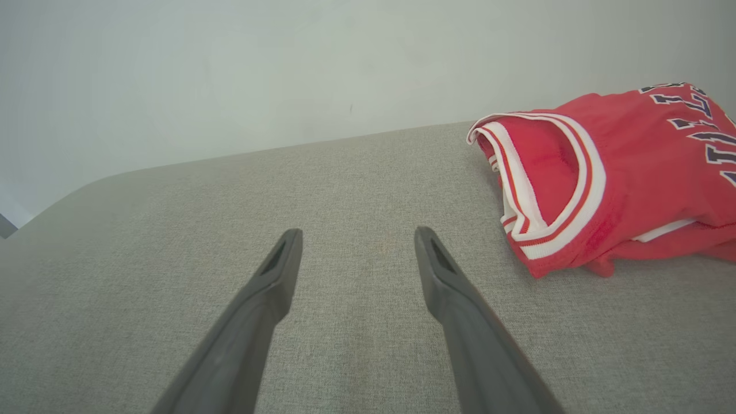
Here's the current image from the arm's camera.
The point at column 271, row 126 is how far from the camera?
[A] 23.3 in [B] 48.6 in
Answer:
A
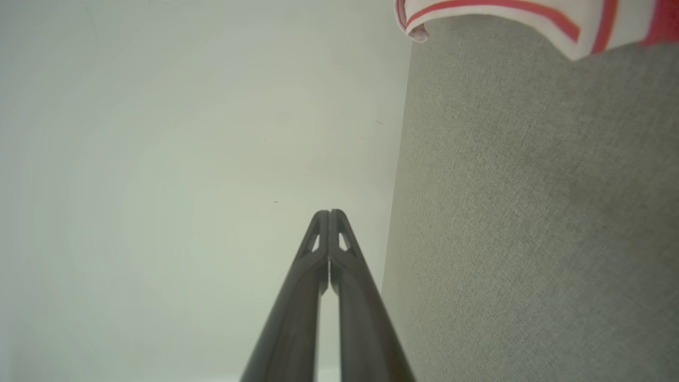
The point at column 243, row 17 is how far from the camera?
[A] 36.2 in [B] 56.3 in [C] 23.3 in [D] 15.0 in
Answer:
D
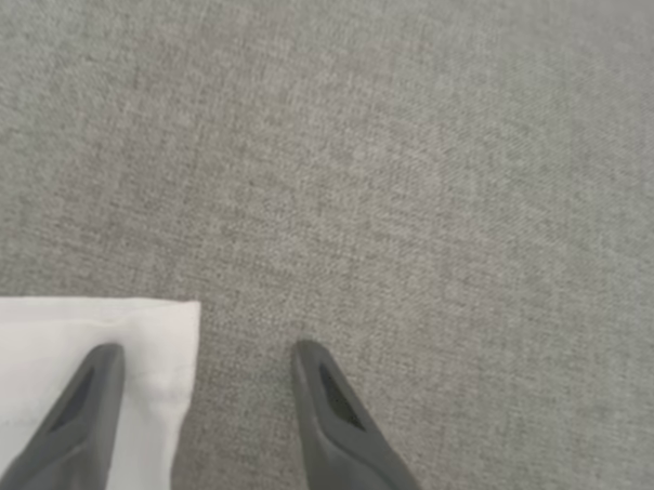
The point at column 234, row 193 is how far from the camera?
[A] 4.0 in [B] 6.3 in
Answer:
A
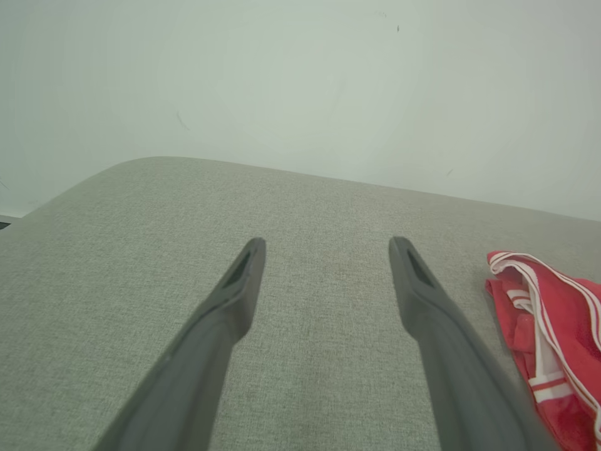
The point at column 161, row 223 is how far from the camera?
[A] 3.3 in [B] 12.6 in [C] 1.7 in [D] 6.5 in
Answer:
B
